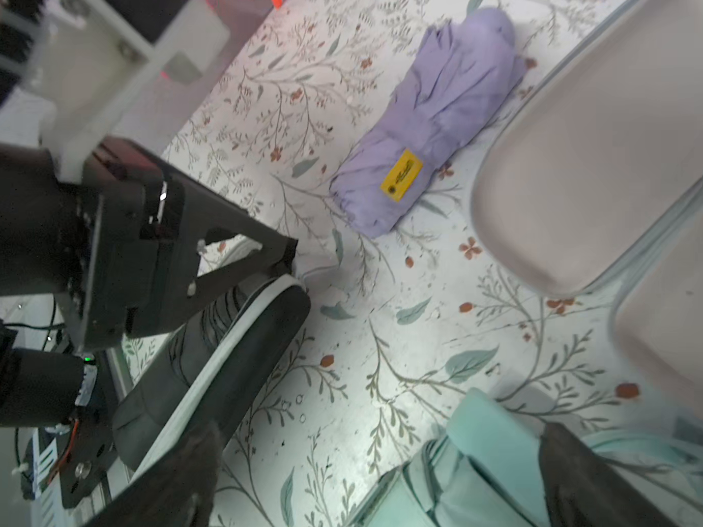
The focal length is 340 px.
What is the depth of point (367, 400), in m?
0.212
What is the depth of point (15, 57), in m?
0.111
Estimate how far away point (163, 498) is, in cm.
7.2
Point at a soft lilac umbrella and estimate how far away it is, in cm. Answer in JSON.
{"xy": [461, 79], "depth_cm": 21.9}
